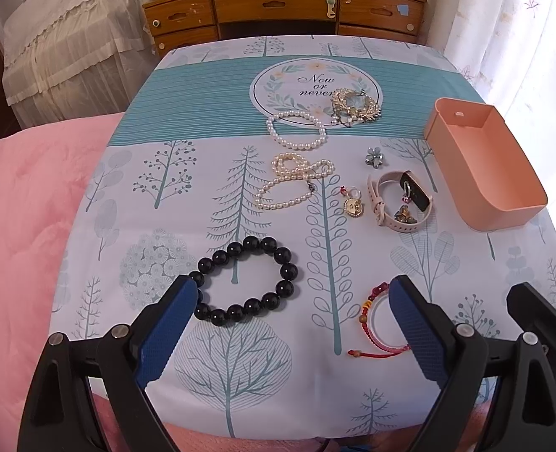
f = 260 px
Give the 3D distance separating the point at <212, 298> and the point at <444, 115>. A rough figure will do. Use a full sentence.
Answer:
From the point at <212, 298> to the point at <444, 115> it is 37cm.
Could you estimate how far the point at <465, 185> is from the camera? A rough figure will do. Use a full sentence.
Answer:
The distance between the lens and the point at <465, 185> is 22cm.
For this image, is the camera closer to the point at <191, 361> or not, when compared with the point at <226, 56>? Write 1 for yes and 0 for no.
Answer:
1
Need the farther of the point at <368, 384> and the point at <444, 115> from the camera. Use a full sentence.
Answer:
Of the point at <368, 384> and the point at <444, 115>, the camera is farther from the point at <444, 115>.
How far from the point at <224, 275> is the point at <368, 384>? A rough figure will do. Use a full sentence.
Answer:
A string stretched from the point at <368, 384> to the point at <224, 275> would measure 16cm.
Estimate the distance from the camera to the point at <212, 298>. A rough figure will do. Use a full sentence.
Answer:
The distance from the camera to the point at <212, 298> is 22cm.
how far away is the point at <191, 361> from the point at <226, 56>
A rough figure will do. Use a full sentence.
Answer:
The actual distance between the point at <226, 56> and the point at <191, 361> is close to 51cm.
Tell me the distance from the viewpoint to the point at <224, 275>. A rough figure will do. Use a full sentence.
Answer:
In this image, the depth of the point at <224, 275> is roughly 23cm.
